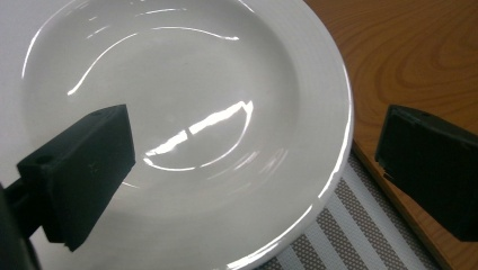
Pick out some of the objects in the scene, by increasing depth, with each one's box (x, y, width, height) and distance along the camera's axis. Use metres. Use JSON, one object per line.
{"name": "striped placemat", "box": [257, 154, 182, 116], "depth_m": 0.156}
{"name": "white ceramic plate", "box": [0, 0, 353, 269], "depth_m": 0.164}

